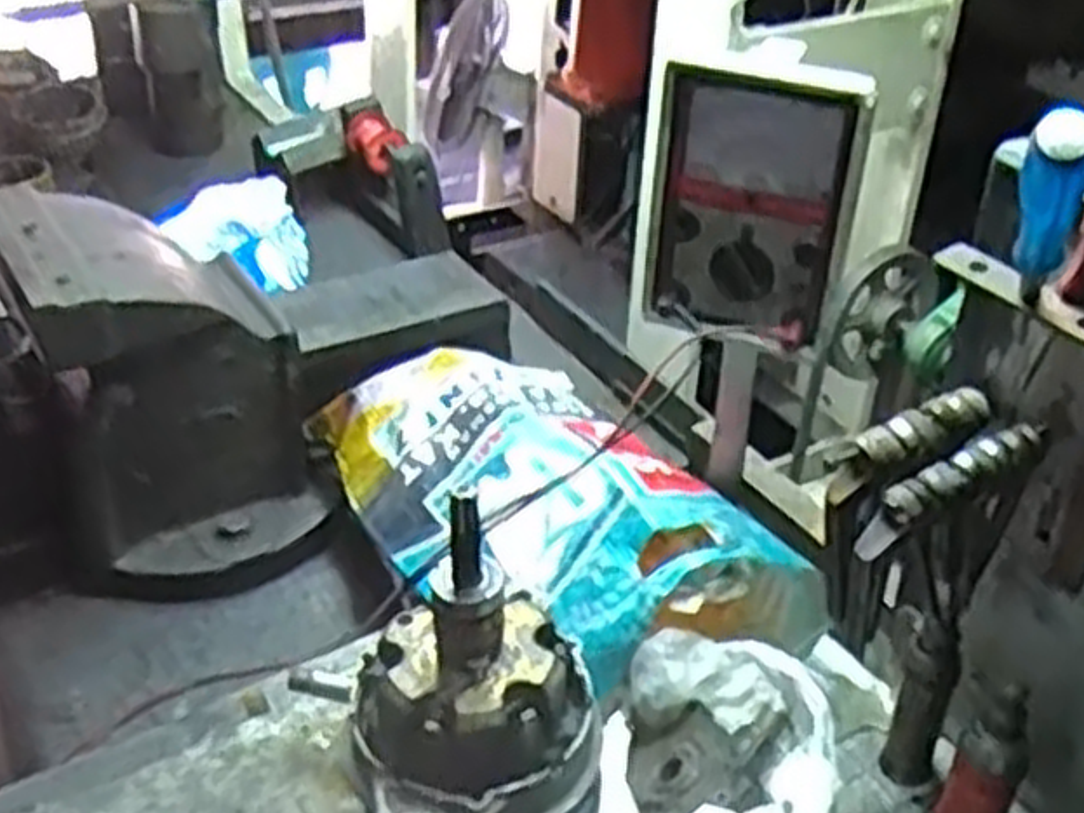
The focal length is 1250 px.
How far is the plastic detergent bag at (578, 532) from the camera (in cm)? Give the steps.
Opposite edges: (406, 362), (803, 656)
Physical span ≈ 35.3 cm
Apparent span = √((803 - 406)² + (656 - 362)²) = 494 px
Distance from the camera = focal length × physical span / apparent span = 1250 × 35.3 / 494 = 89.3 cm
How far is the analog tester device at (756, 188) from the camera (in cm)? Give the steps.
Opposite edges: (772, 80), (729, 325)
Physical span ≈ 15.1 cm
Apparent span = √((772 - 729)² + (325 - 80)²) = 249 px
Distance from the camera = focal length × physical span / apparent span = 1250 × 15.1 / 249 = 75.8 cm
